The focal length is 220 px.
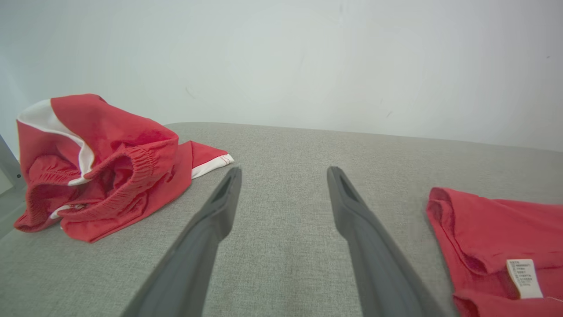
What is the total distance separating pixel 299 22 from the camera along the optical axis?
19.44 inches

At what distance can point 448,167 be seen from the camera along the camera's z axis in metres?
0.328

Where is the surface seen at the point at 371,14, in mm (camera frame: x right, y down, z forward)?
(209, -357, 475)

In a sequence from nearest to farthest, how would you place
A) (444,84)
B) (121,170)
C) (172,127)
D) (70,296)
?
1. (70,296)
2. (121,170)
3. (172,127)
4. (444,84)

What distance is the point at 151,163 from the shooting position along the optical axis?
19.7 cm

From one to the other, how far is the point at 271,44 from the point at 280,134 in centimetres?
26.6

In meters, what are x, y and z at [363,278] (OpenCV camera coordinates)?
(0.026, 0.035, 0.065)

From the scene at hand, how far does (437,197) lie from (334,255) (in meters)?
0.150

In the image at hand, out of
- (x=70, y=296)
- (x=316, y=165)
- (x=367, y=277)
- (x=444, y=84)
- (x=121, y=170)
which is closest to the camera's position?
(x=367, y=277)

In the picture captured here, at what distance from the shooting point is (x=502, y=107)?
0.557 meters

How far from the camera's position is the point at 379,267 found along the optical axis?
61 millimetres

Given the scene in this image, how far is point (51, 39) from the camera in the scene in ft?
1.768

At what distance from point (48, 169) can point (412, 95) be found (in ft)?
2.343

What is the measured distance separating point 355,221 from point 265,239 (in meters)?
0.153

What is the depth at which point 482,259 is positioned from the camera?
18.8 cm

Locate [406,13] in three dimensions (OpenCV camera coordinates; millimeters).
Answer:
(288, -358, 469)

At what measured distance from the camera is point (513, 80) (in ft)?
1.704

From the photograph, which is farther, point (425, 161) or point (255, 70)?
point (255, 70)

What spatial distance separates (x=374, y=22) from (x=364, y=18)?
0.025 m

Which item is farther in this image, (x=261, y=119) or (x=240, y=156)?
(x=261, y=119)

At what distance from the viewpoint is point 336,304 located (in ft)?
0.554

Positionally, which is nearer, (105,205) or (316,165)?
(105,205)

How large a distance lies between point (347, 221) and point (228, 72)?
579 millimetres
